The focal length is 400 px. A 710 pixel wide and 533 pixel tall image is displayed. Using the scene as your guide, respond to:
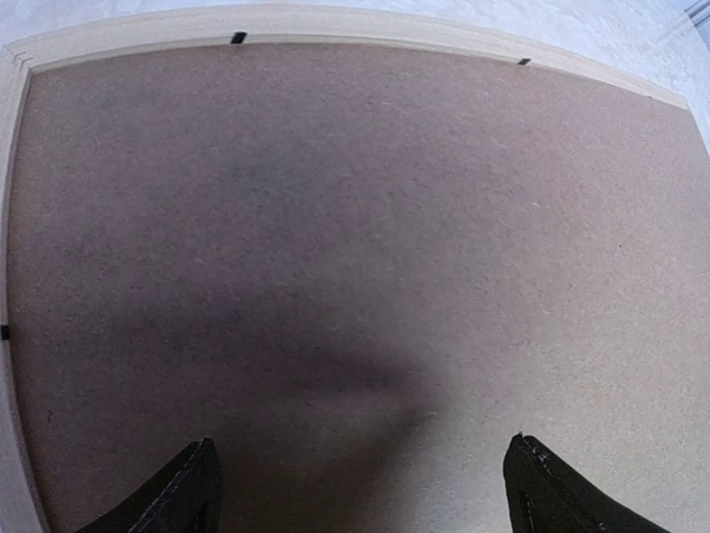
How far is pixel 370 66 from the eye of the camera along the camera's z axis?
16.3cm

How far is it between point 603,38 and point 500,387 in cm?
29.8

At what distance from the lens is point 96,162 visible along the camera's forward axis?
0.398ft

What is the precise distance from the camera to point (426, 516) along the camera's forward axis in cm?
12.8

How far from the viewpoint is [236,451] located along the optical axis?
0.12 metres

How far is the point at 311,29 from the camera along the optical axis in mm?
159

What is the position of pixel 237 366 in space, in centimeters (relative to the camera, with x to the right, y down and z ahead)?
(-3.8, 3.3, 12.2)

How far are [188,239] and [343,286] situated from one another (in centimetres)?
5.6

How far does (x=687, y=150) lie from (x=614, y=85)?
10.3 centimetres

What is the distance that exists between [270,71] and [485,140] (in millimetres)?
101

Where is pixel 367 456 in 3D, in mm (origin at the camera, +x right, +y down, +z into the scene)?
(4, 66, 127)

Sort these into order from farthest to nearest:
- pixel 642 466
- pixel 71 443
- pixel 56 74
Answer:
pixel 642 466, pixel 56 74, pixel 71 443

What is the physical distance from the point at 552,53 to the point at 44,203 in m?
0.29

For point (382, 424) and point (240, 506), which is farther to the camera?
point (382, 424)

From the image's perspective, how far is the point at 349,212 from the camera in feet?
0.48

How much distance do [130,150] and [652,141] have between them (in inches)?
12.75

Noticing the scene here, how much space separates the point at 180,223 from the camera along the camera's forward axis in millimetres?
127

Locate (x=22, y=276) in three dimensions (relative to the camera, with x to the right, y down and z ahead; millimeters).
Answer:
(-118, 3, 106)

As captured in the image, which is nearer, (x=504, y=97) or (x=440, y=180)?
(x=440, y=180)

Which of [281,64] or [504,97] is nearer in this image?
[281,64]

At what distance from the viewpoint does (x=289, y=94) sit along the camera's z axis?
14.9cm

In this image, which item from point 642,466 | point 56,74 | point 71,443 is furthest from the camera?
point 642,466

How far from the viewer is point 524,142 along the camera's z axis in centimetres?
18.0
